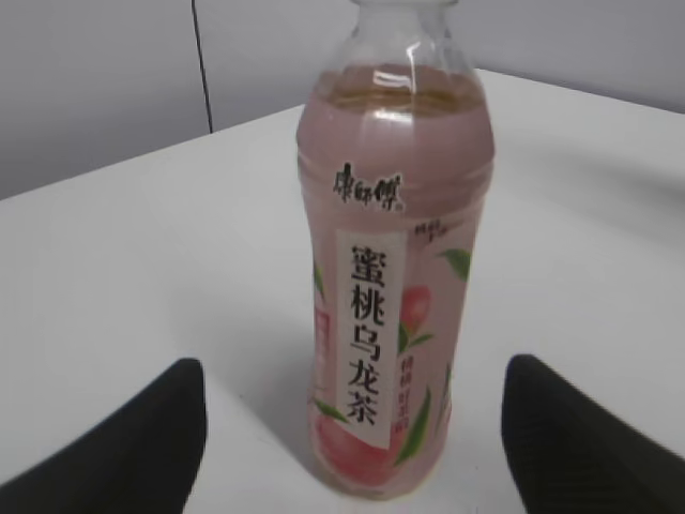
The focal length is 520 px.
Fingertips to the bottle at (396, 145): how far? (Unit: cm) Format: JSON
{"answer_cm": 6.6}
